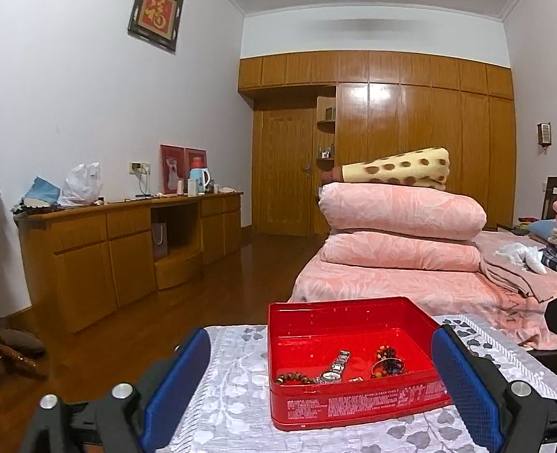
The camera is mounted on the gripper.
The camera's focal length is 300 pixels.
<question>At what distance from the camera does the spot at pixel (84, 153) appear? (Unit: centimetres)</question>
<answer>168.7 centimetres.</answer>
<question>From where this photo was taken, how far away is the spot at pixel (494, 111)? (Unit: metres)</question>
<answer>2.728 metres.</answer>
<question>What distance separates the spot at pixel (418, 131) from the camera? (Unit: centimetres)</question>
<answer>308.1 centimetres.</answer>
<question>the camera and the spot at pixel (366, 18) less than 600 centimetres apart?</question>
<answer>Yes.</answer>
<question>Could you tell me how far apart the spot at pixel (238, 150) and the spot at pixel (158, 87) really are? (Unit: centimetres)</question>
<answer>168.9 centimetres.</answer>
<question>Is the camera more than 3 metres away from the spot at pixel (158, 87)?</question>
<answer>No.</answer>
